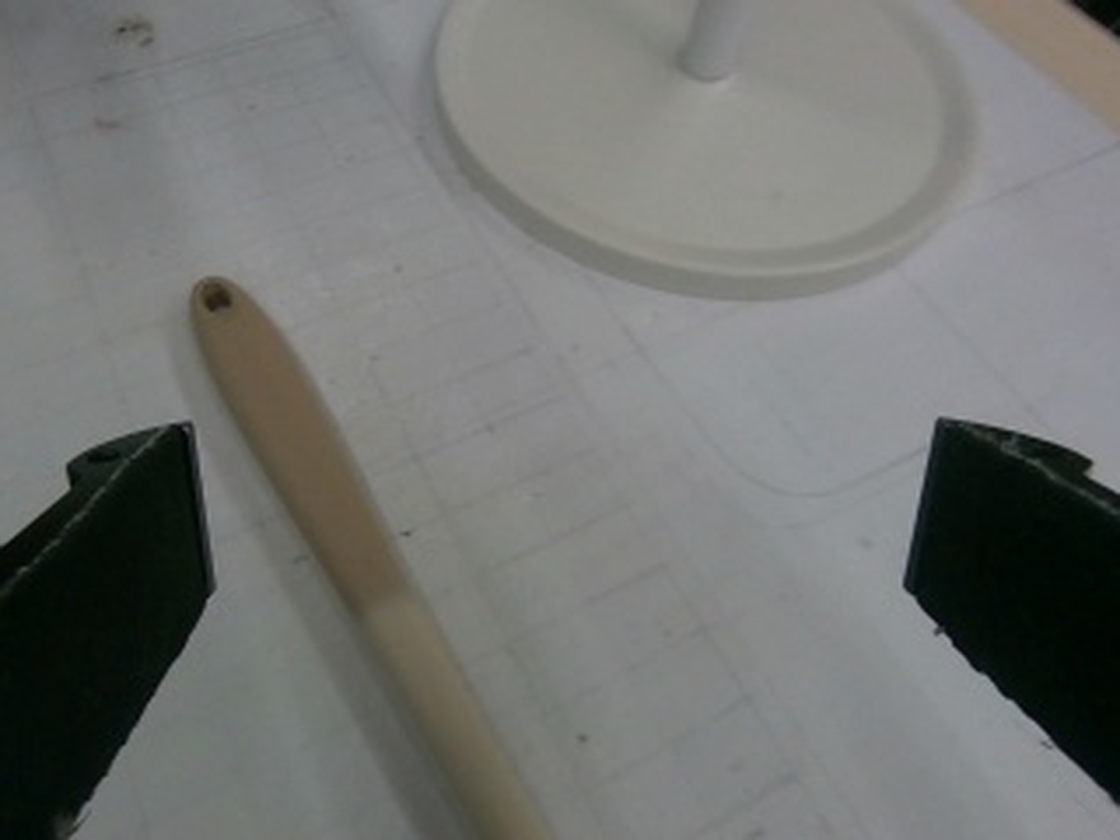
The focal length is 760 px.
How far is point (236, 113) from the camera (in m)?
0.288
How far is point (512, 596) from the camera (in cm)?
20.2
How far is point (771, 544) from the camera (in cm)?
21.1
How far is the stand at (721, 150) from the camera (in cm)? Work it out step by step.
True span ≈ 19.0 cm
Edges: (453, 150), (971, 150)
Span in the image = 971 - 453 = 518 px
Distance from the camera = focal length · true span / span in the image = 760 · 19.0 / 518 = 27.9 cm
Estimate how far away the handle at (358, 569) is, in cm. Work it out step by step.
True span ≈ 1.8 cm
Edges: (332, 584), (396, 548)
Span in the image = √((396 - 332)² + (584 - 548)²) = 73 px
Distance from the camera = focal length · true span / span in the image = 760 · 1.8 / 73 = 18.7 cm
